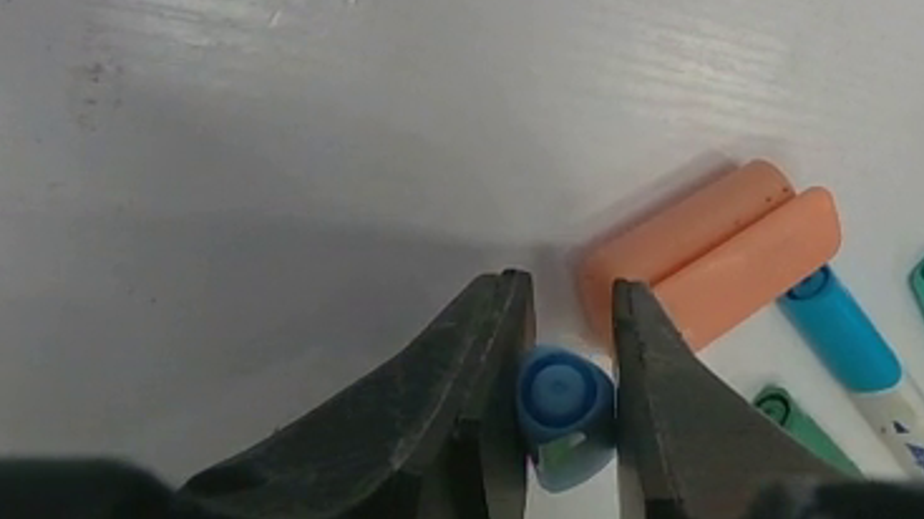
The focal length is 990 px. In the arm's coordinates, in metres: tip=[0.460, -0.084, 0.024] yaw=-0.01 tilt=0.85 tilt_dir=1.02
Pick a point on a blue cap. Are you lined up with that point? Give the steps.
Blue cap: pixel (816, 303)
Going straight down, the gripper lands at: (526, 269)
Gap right in the image ~ 0.058 m
Gap up in the image ~ -0.012 m
Image right, in the arm's axes = (cos(yaw), sin(yaw)) = (cos(-0.01), sin(-0.01)) = (1.000, -0.010)
Image up, in the arm's axes = (-sin(yaw), cos(yaw)) = (0.010, 1.000)
Move = gap right * image right + gap up * image up = 0.058 * (1.000, -0.010) + (-0.012) * (0.010, 1.000) = (0.058, -0.013) m
Target = tip + move = (0.460, -0.084) + (0.058, -0.013) = (0.518, -0.097) m
Distance to move = sqrt(0.058**2 + (-0.013)**2) = 0.059 m
Lined up (within 0.02 m)? 0.059 >= 0.02, so no
